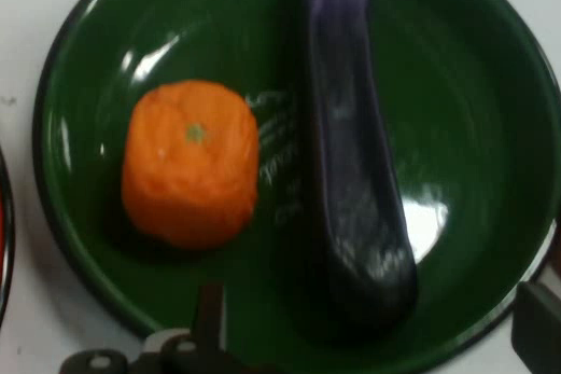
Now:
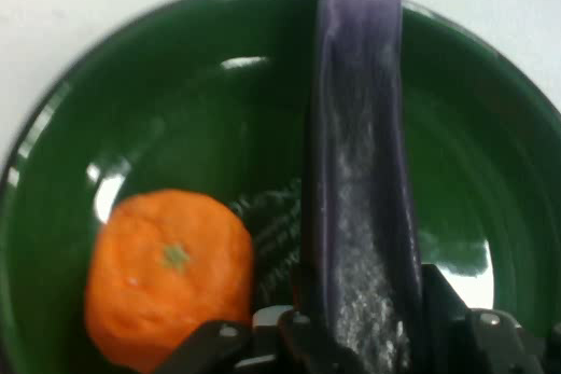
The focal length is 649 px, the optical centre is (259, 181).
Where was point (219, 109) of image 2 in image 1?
[224, 23]
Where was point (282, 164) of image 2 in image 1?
[281, 69]
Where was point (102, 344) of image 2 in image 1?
[138, 205]
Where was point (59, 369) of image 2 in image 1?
[101, 232]
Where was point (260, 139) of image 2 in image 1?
[261, 48]
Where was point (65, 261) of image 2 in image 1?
[99, 150]
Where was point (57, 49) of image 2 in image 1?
out of view
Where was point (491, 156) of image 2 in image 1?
[463, 59]
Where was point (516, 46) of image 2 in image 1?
out of view
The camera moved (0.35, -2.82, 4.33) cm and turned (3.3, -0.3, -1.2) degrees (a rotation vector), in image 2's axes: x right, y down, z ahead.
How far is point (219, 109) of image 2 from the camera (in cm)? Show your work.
In image 1: (224, 23)
Lens distortion: small
With the camera's turn undone = (224, 23) rotated by (-3.3, 0.3, 1.2) degrees = (231, 61)
Disparity in y = 61 - 109 = -48 px
Pixels from centre = 61 - 181 = -120 px
Depth = (focal length × move down - pixels from centre × move ahead) / disparity = (649 × (-2.82) - (-120) × 4.33) / (-48) = (-1830.18 - (-519.6)) / (-48) = -1310.58 / (-48) = 27.3 cm
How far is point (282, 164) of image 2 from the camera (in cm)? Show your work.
In image 1: (281, 69)
Lens distortion: small
With the camera's turn undone = (281, 69) rotated by (-3.3, 0.3, 1.2) degrees = (286, 108)
Disparity in y = 108 - 164 = -56 px
Pixels from centre = 108 - 181 = -73 px
Depth = (focal length × move down - pixels from centre × move ahead) / disparity = (649 × (-2.82) - (-73) × 4.33) / (-56) = (-1830.18 - (-316.09)) / (-56) = -1514.09 / (-56) = 27.0 cm
